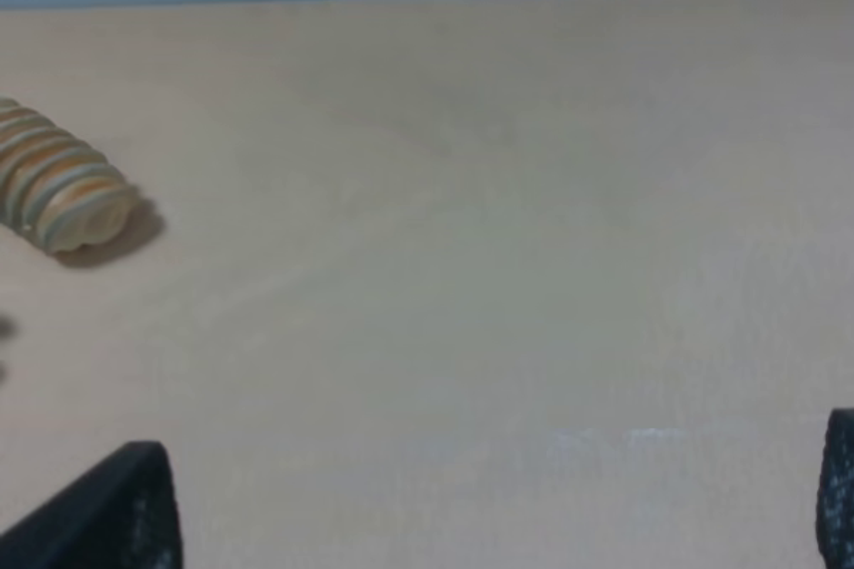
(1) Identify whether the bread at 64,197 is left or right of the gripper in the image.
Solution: left
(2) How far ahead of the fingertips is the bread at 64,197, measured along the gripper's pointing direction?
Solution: around 13.5 inches
